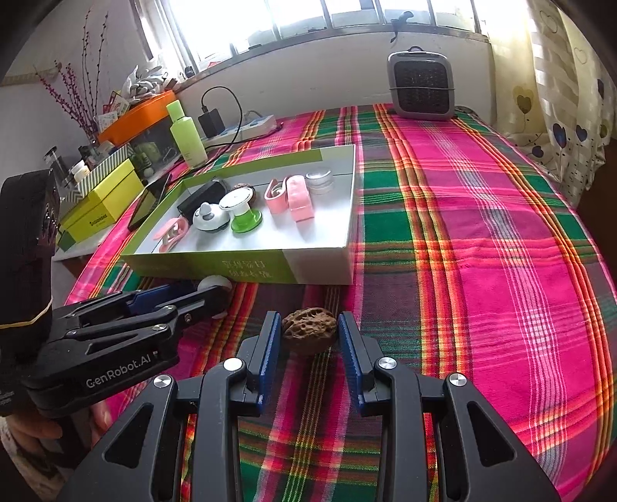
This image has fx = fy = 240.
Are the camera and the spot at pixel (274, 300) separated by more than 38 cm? nope
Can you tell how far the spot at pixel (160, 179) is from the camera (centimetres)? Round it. 42 cm
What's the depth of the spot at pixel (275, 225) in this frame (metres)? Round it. 0.22 m
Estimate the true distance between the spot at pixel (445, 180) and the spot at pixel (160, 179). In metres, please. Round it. 0.51 m
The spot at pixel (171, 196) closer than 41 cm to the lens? yep
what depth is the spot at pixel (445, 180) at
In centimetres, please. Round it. 20 cm
